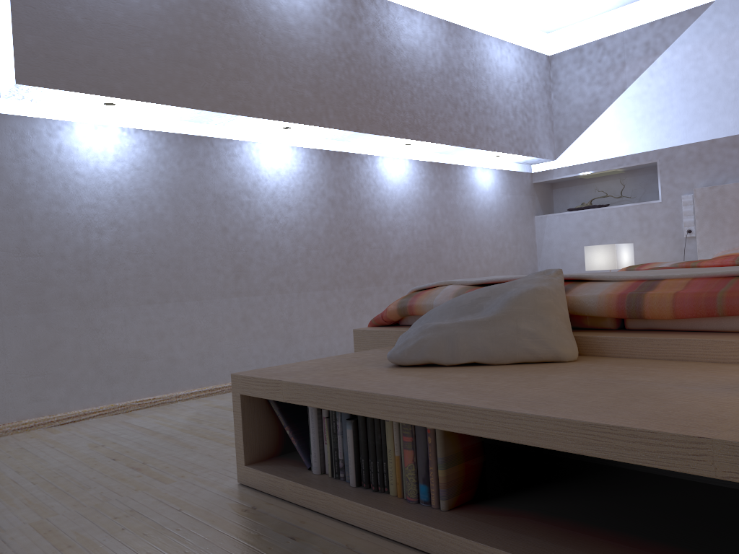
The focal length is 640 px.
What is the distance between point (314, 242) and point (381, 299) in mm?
624

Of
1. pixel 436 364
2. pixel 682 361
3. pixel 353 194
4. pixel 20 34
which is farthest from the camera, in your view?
pixel 353 194

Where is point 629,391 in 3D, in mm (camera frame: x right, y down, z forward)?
(487, 214, 1197)

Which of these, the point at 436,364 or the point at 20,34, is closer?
the point at 436,364

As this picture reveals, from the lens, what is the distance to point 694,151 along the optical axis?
432cm

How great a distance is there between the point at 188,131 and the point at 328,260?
1072 millimetres

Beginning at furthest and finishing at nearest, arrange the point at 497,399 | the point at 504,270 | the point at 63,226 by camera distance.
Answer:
1. the point at 504,270
2. the point at 63,226
3. the point at 497,399

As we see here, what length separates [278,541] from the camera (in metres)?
1.36

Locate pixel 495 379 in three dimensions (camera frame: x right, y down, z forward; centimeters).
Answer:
(28, 23, 142)

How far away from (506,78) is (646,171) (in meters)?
1.29

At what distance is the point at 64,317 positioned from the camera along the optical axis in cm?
276

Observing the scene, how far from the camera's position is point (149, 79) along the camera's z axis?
2824mm

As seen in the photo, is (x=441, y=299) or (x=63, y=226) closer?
(x=441, y=299)

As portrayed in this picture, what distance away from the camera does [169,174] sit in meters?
3.11

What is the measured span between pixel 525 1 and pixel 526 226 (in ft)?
5.53

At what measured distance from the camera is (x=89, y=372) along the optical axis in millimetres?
2818

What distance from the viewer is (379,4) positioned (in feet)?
12.5

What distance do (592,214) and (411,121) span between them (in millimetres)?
1773

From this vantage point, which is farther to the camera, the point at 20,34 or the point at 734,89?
the point at 734,89

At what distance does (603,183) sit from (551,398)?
434 cm

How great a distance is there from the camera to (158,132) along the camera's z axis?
3077 millimetres

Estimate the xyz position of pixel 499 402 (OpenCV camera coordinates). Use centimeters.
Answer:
(24, 23, 117)

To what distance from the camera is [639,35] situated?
4556 millimetres
